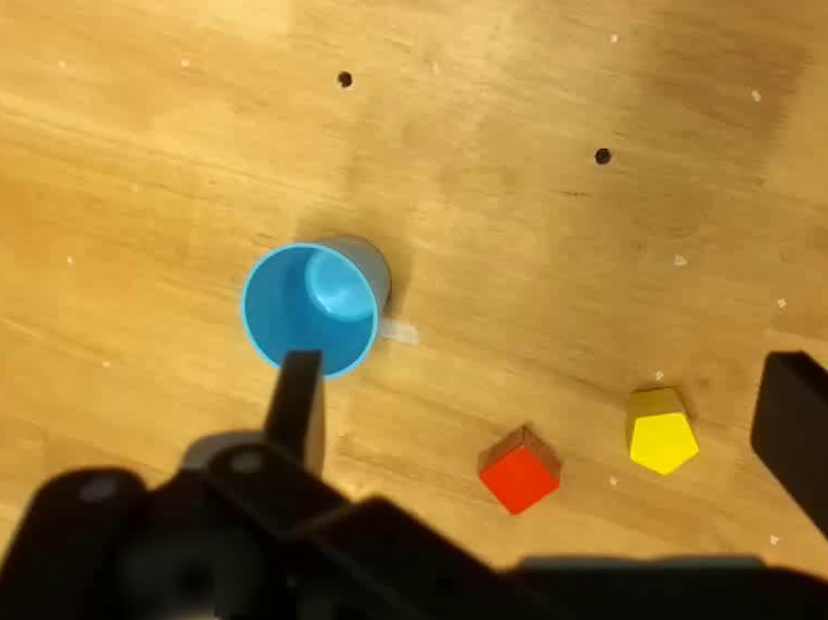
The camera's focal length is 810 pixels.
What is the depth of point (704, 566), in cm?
9.7
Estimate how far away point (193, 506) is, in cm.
11.1
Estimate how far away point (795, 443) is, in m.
0.15
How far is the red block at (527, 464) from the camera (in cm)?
51.2
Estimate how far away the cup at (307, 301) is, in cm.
49.1
